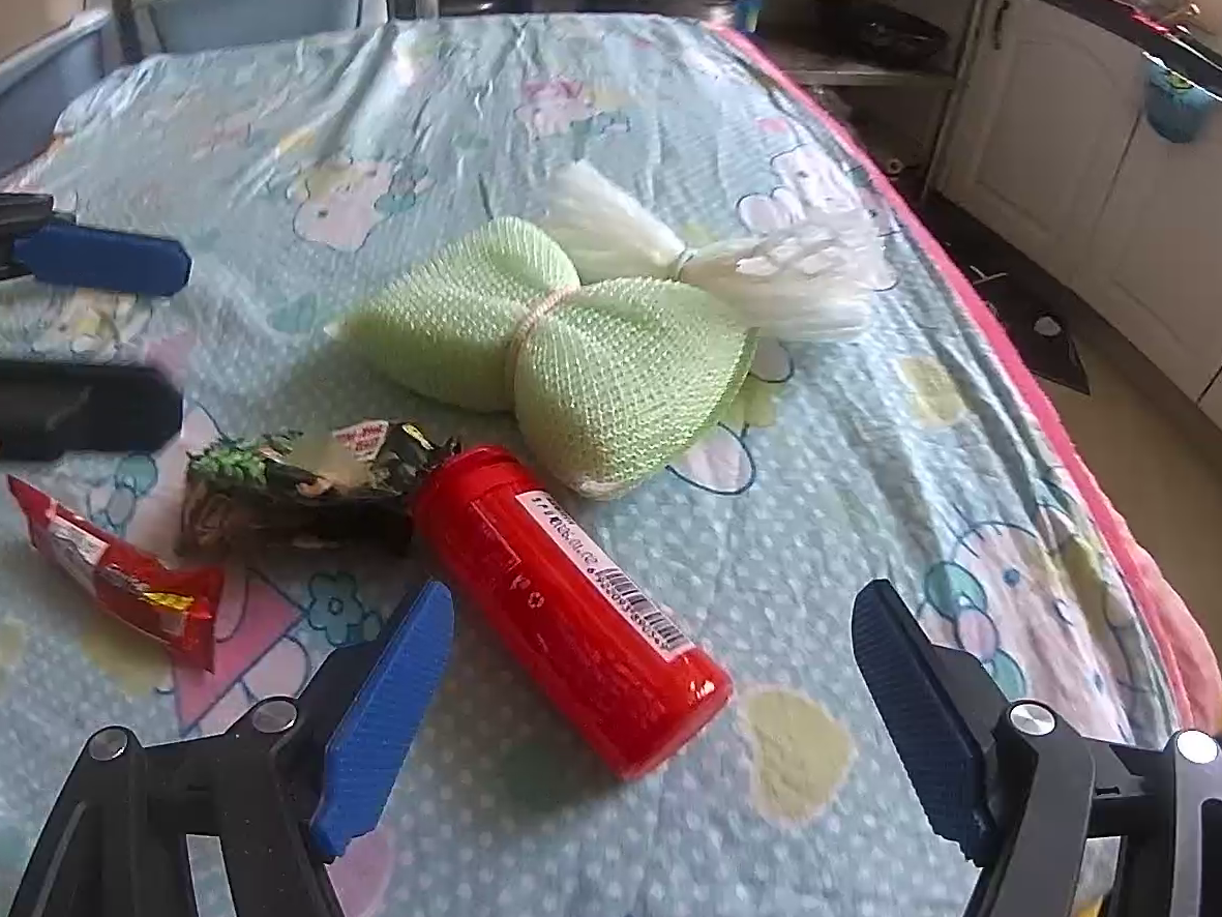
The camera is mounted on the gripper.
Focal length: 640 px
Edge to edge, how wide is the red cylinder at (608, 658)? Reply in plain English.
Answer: Probably around 3.2 cm.
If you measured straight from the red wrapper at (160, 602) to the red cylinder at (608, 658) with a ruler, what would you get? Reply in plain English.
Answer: Around 12.6 cm, point to point.
